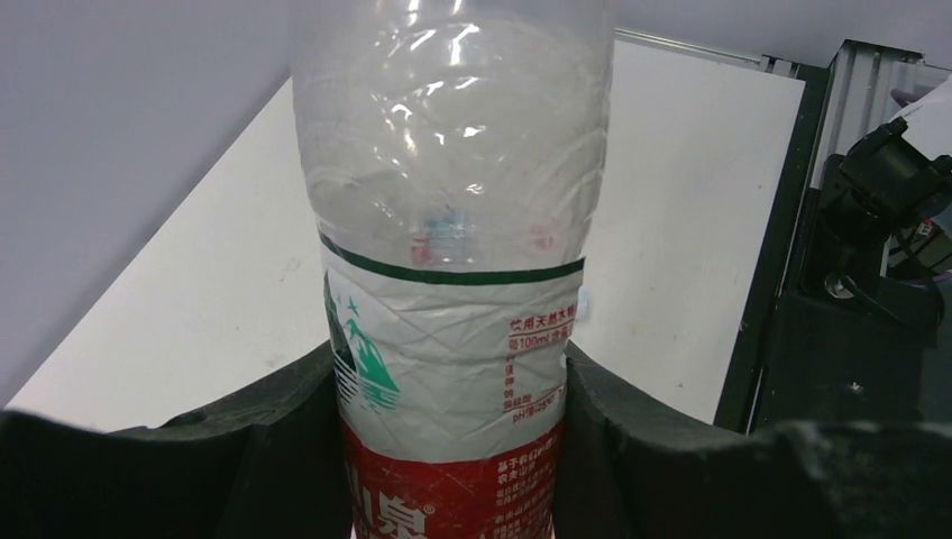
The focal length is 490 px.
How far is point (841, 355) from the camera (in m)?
0.472
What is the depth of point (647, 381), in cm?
48.7
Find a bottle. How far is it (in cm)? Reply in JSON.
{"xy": [450, 89], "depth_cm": 7.8}
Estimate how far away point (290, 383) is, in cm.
9.3
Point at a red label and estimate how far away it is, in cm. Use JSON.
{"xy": [481, 499], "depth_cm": 9.1}
